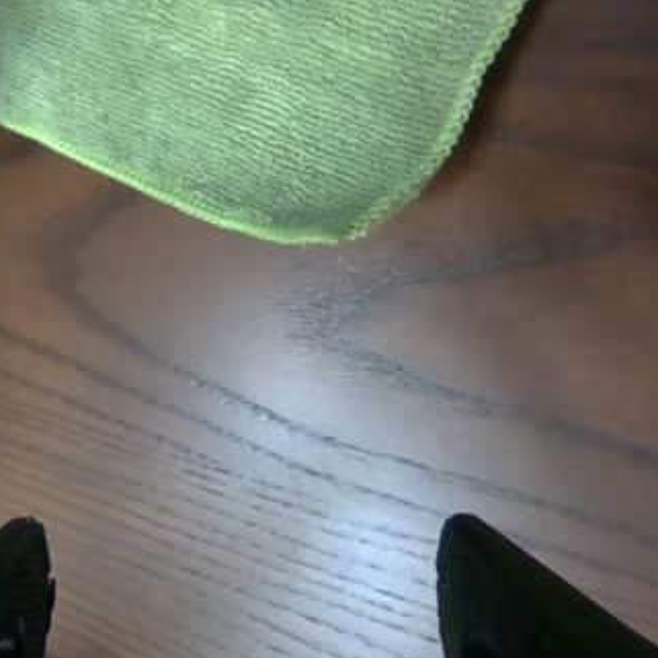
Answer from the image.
Q1. alignment move for the cloth at pixel [255, 85]?
[A] right 1 centimetre; down 6 centimetres
[B] right 1 centimetre; up 6 centimetres
A1. B

Q2. In gripper-forward terms, how far away is the cloth at pixel [255, 85] from the tips?
[A] 6 centimetres
[B] 12 centimetres
[C] 26 centimetres
A2. B

